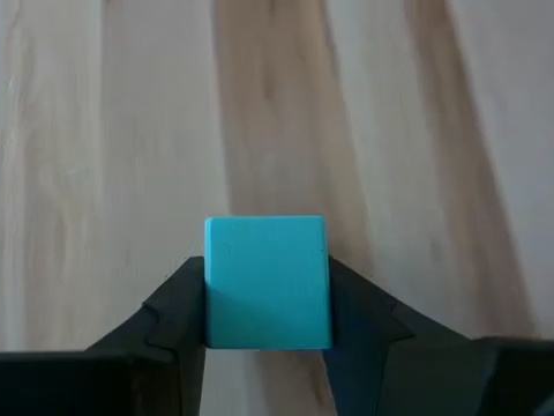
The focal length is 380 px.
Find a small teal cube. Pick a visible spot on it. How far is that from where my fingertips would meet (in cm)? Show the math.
Where the fingertips would meet: pixel (259, 277), depth ≈ 11.0 cm
Small teal cube: pixel (267, 279), depth ≈ 8.7 cm
Forward = object depth - fingertip depth = 8.7 - 11.0 = -2.3 cm
Right of the fingertips ≈ 0.0 cm
Down from the fingertips ≈ -0.3 cm
Total distance = √(forward² + right² + down²) = √((-2.3)² + 0.0² + (-0.3)²) = 2.3 cm
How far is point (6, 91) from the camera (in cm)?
14.5
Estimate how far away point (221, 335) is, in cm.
8.5
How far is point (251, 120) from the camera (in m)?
0.13
